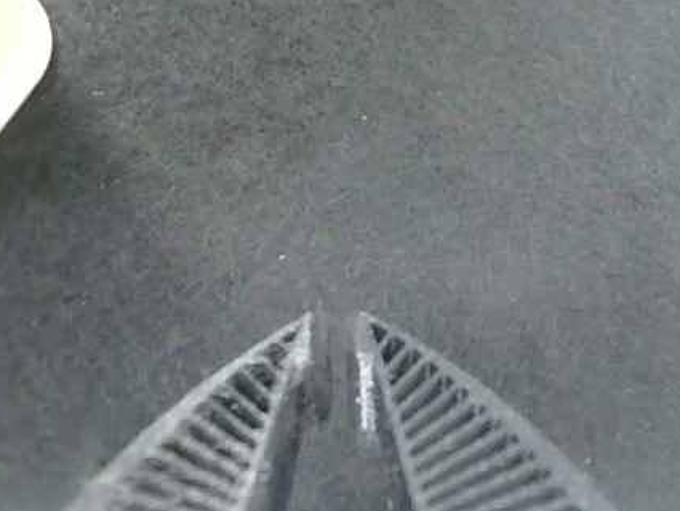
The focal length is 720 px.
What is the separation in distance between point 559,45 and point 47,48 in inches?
5.41

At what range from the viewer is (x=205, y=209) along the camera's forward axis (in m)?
0.170

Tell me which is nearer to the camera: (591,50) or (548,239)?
(548,239)

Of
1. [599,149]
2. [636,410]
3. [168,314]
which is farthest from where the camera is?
[599,149]

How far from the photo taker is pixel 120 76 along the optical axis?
17.4cm

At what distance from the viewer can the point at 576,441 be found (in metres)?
0.175

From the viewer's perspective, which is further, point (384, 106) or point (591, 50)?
point (591, 50)

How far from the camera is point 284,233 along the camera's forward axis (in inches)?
6.79

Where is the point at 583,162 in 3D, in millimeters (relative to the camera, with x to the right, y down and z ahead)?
(68, -26, 200)

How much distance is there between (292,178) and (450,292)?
0.048m

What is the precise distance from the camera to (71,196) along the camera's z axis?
163mm

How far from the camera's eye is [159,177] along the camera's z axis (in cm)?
16.9

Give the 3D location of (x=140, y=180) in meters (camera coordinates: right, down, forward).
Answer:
(-0.045, -0.017, 0.168)

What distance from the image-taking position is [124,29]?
0.178 metres

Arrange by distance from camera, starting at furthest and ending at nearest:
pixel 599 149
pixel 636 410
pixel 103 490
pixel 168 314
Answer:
1. pixel 599 149
2. pixel 636 410
3. pixel 168 314
4. pixel 103 490

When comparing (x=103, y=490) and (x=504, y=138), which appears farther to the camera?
(x=504, y=138)

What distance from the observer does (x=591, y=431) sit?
0.177 meters

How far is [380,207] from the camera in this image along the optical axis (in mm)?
180

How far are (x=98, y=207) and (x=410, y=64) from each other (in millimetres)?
88

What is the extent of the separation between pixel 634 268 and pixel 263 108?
10.7 centimetres

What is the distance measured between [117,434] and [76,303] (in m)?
0.029

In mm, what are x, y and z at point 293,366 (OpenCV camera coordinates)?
(-7, 18, 118)

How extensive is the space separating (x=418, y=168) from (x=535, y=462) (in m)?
0.105
